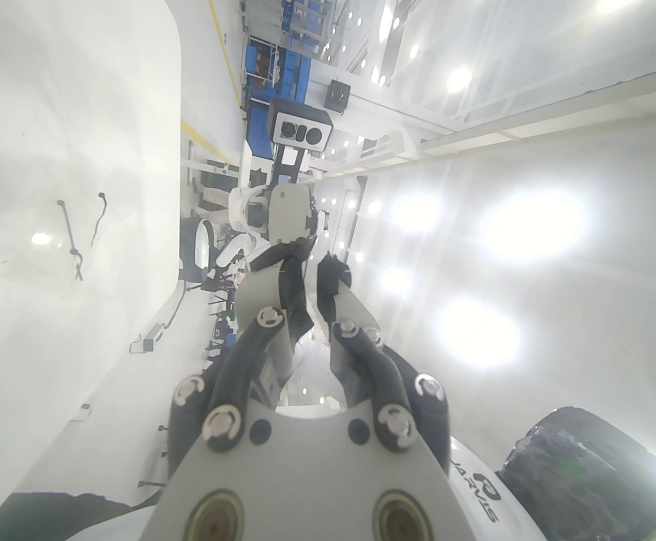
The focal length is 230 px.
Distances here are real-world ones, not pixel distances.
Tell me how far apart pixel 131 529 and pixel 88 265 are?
323 millimetres

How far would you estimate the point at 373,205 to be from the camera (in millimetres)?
6186

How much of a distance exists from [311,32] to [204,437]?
6455mm

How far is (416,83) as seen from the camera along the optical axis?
5.201m

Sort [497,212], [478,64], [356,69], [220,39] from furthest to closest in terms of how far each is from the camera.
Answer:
[356,69], [478,64], [497,212], [220,39]

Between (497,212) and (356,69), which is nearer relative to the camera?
(497,212)

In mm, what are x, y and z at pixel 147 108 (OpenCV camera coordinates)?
(-284, -271, 388)

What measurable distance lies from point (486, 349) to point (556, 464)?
421.9 cm

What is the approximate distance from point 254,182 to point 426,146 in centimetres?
420.3

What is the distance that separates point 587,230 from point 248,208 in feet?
14.866

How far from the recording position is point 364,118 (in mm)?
5677

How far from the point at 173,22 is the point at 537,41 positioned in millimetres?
5794

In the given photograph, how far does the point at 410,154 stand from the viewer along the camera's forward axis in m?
5.332

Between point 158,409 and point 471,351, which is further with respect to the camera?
point 471,351

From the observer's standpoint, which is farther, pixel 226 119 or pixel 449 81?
pixel 449 81

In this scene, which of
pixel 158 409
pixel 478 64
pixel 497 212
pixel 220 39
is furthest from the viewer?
pixel 478 64

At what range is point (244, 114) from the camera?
5548mm

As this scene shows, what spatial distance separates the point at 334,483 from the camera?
0.167ft

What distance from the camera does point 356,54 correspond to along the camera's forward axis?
17.630ft

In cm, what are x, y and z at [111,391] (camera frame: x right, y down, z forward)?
(-144.6, 87.0, 162.6)

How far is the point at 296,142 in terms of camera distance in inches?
9.85

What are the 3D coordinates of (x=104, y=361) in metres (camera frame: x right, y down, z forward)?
(-0.322, 0.142, 0.350)

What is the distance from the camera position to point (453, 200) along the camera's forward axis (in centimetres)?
446.6
